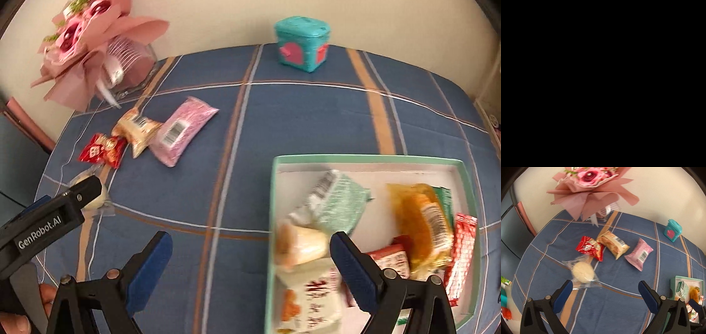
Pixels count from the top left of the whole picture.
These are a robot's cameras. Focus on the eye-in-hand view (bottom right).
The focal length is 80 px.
**Question:** If I'm looking through this camera, how far away is point (659, 261)?
A. 136 millimetres
B. 646 millimetres
C. 229 millimetres
D. 385 millimetres
**Answer:** C

**Question:** Can you tell how far point (652, 269) is from the camera?
A. 218 millimetres
B. 587 millimetres
C. 358 millimetres
**Answer:** A

**Question:** Is the pink packet @ (639, 254) nearer than 380 millimetres to the camera or not?
A. Yes
B. No
**Answer:** A

**Question:** How far does the camera sit from the red packet @ (590, 248)?
A. 116 millimetres
B. 60 millimetres
C. 31 millimetres
D. 223 millimetres
**Answer:** D

**Question:** whats closer to the camera the plaid cloth @ (616, 314) or the beige packet @ (614, 244)
A. the beige packet
B. the plaid cloth
**Answer:** B

**Question:** In terms of depth, which comes first from the camera: point (642, 215) or point (583, 203)?
A. point (583, 203)
B. point (642, 215)
**Answer:** A

**Question:** Say whether point (557, 247) is located less than 500 millimetres from the camera that shot this.
A. No
B. Yes
**Answer:** B

**Question:** How far is point (643, 223) from where the picture was taken?
A. 637 millimetres
B. 334 millimetres
C. 1215 millimetres
**Answer:** B

